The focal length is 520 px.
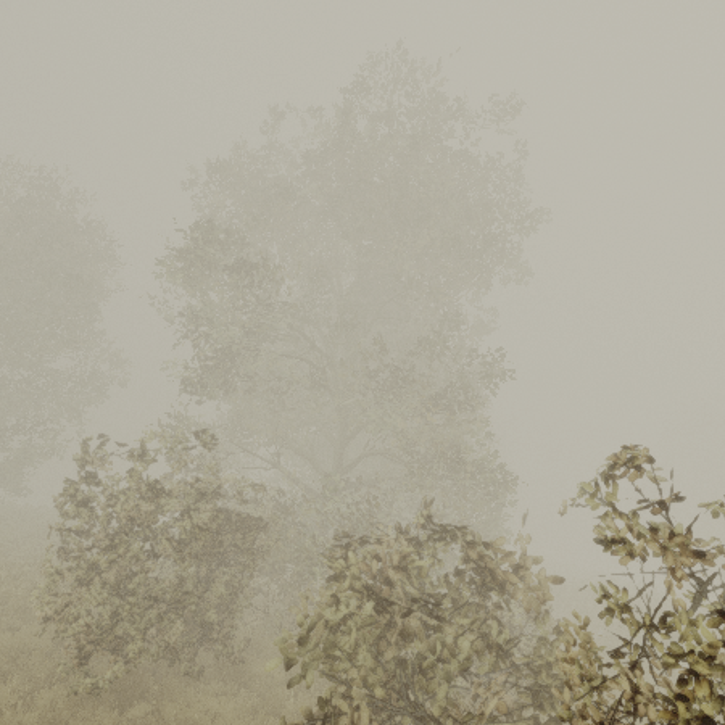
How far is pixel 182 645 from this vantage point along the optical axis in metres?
8.88

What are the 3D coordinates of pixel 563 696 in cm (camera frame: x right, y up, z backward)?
(91, -152, -237)

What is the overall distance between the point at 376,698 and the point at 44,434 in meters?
21.7

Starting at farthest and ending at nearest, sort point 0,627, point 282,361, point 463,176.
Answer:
point 463,176, point 282,361, point 0,627

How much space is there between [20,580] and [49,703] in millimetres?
6810

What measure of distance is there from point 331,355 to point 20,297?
1340 cm

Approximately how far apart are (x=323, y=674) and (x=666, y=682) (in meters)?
3.38

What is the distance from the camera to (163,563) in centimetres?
1338

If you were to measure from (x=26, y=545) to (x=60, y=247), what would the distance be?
11.8m

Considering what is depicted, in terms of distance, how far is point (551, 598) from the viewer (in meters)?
5.39

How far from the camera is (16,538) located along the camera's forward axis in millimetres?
20009

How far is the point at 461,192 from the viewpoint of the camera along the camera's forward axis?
15.9m

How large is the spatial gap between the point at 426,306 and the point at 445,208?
139 inches

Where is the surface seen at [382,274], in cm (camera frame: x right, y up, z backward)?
(77, 343, -1981)

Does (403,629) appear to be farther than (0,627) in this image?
No

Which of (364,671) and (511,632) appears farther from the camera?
(511,632)

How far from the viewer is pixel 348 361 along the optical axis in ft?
61.2

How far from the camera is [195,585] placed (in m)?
8.89

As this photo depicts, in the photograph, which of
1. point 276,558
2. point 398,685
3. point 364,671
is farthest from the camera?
point 276,558

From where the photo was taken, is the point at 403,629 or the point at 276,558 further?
the point at 276,558

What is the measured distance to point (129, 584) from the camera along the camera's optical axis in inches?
326

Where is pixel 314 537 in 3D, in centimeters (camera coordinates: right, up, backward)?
(-114, -417, -1246)
